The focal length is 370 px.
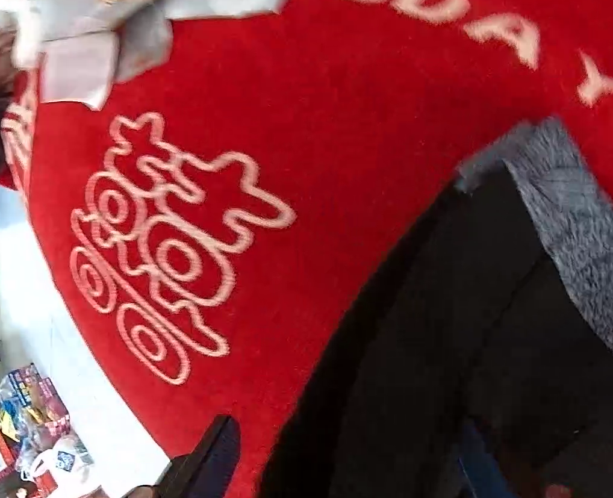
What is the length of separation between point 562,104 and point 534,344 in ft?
0.31

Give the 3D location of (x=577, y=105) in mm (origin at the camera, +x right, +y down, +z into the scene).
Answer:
(98, -61, 106)

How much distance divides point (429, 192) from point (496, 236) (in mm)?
31

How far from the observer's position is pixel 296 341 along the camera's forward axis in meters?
0.17

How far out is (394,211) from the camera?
144 millimetres

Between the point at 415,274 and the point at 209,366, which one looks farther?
the point at 209,366

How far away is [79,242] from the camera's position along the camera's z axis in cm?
27.6

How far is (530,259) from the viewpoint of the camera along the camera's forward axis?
116 millimetres

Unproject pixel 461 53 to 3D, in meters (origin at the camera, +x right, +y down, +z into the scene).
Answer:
(0.057, -0.081, 0.124)

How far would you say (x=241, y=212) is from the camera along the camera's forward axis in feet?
0.59

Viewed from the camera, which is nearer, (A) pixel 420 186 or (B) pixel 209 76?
(A) pixel 420 186

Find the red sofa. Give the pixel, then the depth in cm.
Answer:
[357,113], 14.7 cm

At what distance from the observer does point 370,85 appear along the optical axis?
5.61 inches

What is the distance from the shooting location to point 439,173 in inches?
5.29

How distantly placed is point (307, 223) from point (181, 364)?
0.420 ft

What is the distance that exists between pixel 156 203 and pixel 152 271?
0.04 m

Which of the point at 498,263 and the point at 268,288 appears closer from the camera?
the point at 498,263

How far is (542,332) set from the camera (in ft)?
0.37
